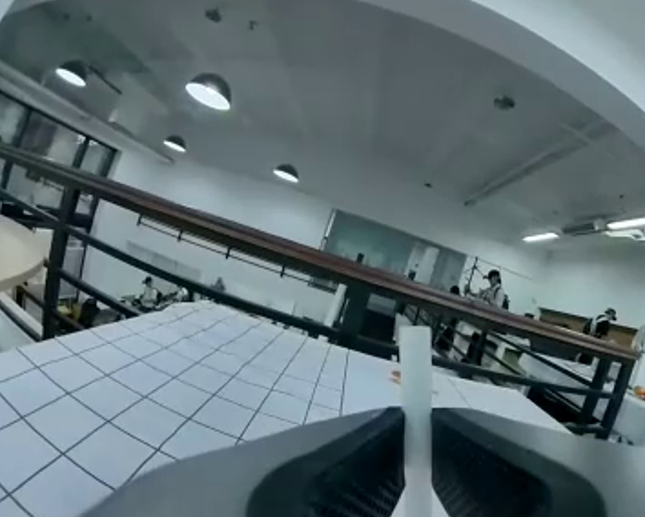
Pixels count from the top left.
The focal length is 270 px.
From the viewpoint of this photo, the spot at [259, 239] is 88.6 cm away.
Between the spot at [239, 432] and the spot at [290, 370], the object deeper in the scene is the spot at [290, 370].
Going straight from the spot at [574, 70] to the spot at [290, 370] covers 156.8 cm.
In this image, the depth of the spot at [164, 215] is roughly 93.4 cm.
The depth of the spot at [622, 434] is 64.8 cm.
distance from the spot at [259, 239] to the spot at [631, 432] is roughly 185.3 cm
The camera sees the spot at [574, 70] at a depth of 74.4 cm.
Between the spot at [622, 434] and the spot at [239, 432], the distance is 166.5 cm.
